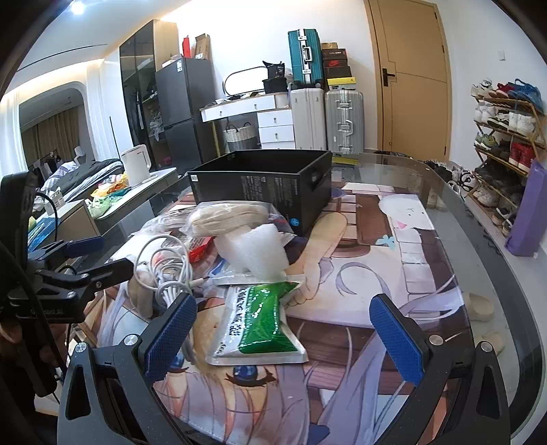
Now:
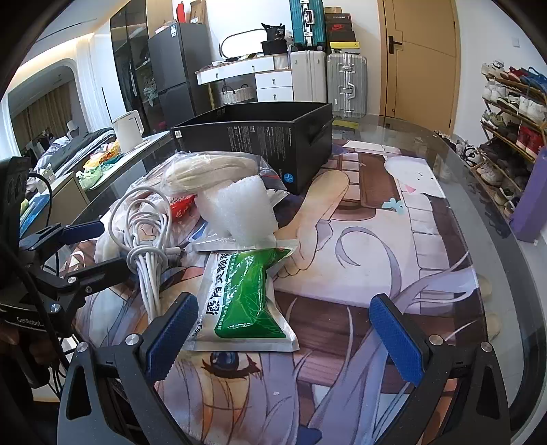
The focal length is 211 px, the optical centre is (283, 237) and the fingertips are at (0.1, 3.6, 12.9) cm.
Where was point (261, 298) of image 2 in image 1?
[276, 321]
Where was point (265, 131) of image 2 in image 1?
[274, 182]
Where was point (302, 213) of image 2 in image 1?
[307, 253]
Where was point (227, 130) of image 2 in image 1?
[241, 179]
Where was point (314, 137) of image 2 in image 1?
[316, 184]
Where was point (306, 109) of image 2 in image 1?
[308, 158]
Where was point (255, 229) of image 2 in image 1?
[271, 266]
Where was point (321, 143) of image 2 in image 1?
[322, 188]
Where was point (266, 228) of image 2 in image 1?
[279, 266]
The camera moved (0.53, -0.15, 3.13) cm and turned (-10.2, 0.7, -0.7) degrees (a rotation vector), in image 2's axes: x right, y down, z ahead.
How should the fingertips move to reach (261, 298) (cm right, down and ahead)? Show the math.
Same point in image 1: (276, 321)
Lens distortion: too large to triangulate
Depth by eye ≈ 10.8 cm
Right of the camera ≈ -1.2 cm
Down from the camera ≈ 3.3 cm
From the fingertips = (right, down, depth) − fingertips = (-1.2, 3.3, 10.8) − (0.1, 3.6, 12.9) = (-1.3, -0.3, -2.1) cm
Is that point where the fingertips would close? yes
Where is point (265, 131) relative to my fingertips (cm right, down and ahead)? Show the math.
Same point in image 1: (274, 182)
Lens distortion: small
Corrected for the turn = (274, 182) rotated by (10.2, -0.7, 0.7) degrees = (272, 139)
Parallax in y = 139 − 131 = 8 px, too small to triangulate
Depth by eye ≈ 16.8 cm
Right of the camera ≈ -1.6 cm
Down from the camera ≈ -9.2 cm
From the fingertips = (right, down, depth) − fingertips = (-1.6, -9.2, 16.8) − (0.1, 3.6, 12.9) = (-1.7, -12.8, 3.9) cm
Is that point where the fingertips would close? no
